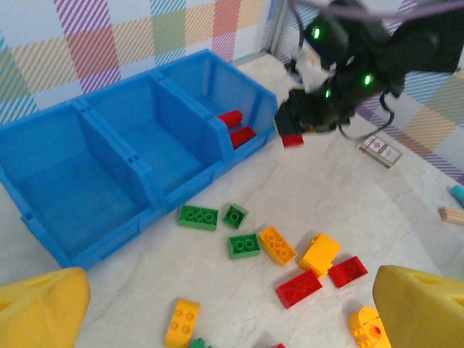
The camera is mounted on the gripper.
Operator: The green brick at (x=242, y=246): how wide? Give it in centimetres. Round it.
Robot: 3 cm
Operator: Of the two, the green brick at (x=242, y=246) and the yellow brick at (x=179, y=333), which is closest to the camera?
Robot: the yellow brick
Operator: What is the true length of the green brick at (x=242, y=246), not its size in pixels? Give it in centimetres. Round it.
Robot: 5 cm
